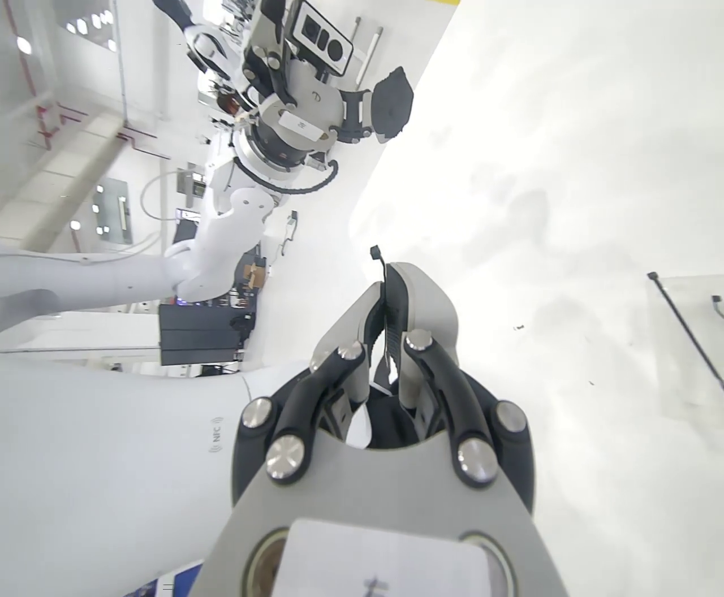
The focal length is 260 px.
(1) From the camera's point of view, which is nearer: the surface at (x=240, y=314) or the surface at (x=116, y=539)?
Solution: The surface at (x=116, y=539)
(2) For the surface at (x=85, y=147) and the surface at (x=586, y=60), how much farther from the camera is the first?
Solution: 433 cm
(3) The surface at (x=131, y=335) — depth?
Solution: 427 cm
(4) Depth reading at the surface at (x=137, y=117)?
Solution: 508 cm
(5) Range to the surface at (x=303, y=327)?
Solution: 282 cm
